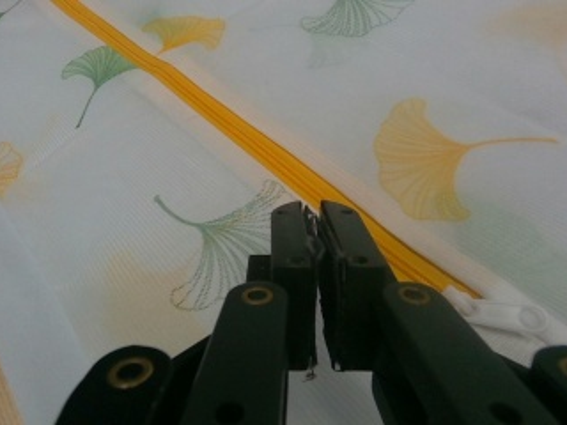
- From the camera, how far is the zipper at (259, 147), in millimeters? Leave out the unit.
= 155
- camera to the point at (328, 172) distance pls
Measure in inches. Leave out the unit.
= 5.7
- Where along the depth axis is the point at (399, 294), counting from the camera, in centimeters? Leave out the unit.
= 6.7
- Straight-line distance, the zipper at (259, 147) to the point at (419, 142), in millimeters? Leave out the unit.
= 61
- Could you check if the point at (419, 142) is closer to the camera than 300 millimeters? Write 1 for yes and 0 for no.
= 1
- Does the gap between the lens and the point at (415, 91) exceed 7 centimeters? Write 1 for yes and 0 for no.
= 1
